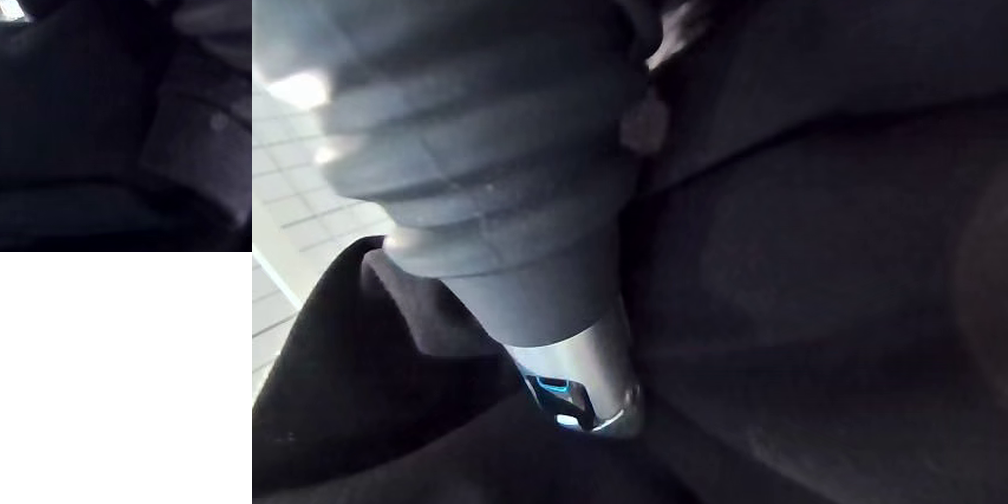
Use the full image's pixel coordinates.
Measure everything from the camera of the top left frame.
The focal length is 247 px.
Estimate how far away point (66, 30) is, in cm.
7.8
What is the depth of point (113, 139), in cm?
7.4
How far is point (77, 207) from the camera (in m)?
0.073
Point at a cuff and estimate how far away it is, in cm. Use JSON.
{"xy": [216, 140], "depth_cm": 7.2}
